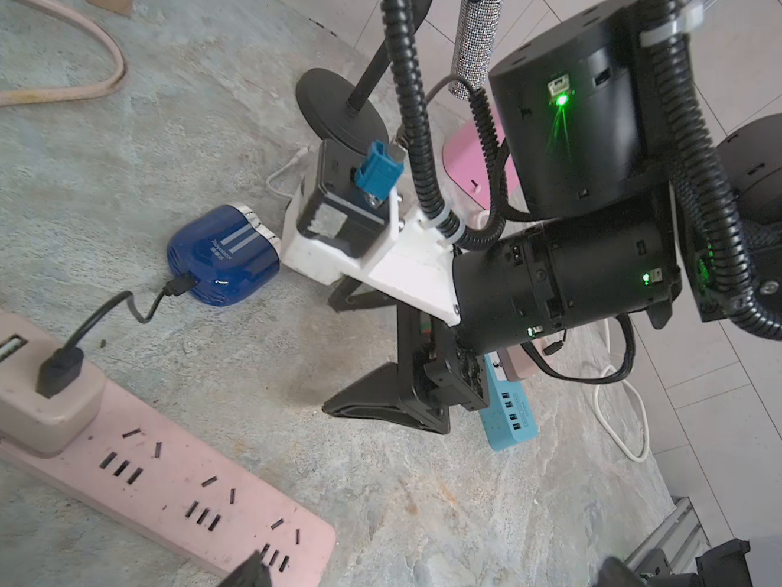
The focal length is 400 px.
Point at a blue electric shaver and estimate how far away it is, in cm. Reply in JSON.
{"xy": [224, 263], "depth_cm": 26.2}
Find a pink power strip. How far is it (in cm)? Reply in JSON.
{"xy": [159, 484], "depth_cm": 20.0}
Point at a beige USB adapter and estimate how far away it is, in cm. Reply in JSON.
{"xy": [15, 385], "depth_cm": 15.8}
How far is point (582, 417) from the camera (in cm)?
57.8
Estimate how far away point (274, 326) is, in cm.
29.8
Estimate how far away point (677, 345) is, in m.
0.764
